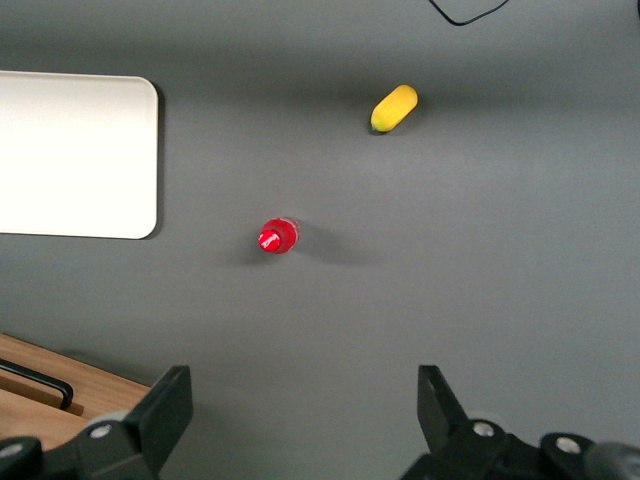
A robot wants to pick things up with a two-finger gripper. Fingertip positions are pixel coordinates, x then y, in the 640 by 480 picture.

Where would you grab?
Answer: [[379, 96], [405, 124]]

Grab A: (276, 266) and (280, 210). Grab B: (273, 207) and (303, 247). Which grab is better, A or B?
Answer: A

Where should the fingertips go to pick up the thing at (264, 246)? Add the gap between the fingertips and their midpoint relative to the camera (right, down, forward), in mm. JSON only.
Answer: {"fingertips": [[264, 217], [288, 255]], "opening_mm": 59, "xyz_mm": [-63, -5, 502]}

